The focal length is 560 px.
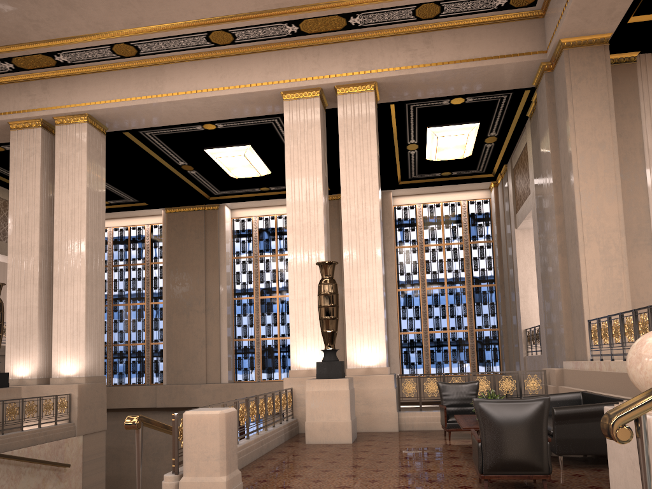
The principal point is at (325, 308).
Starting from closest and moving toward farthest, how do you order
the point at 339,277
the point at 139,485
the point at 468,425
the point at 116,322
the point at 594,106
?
the point at 139,485, the point at 468,425, the point at 594,106, the point at 339,277, the point at 116,322

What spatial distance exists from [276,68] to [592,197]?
20.0 feet

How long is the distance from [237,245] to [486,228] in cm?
788

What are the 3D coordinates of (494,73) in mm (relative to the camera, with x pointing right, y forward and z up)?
(3070, 10227, 4291)

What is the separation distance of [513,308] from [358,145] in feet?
23.4

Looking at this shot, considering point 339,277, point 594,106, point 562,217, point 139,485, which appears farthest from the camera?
point 339,277

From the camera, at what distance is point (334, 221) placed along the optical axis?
679 inches

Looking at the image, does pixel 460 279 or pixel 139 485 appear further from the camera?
pixel 460 279

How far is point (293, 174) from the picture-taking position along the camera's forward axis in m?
10.5

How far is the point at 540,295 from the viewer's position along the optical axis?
11.9 meters

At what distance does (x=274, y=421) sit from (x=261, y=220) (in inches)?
428

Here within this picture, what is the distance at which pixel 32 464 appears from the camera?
9.18 meters

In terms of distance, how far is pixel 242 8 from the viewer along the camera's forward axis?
9.65 m

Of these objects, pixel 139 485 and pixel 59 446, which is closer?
pixel 139 485

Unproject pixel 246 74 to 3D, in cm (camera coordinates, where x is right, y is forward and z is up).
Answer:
(-152, 1066, 446)

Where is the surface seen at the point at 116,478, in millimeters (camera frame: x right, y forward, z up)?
(-6693, 17897, -5411)

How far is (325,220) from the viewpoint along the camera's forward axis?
1047 cm

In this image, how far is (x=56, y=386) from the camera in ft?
34.7

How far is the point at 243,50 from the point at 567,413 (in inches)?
344

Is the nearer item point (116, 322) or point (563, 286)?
point (563, 286)

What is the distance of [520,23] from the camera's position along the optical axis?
32.5 ft

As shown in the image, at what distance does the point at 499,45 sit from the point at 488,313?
28.3 feet

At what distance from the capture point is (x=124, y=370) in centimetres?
1855
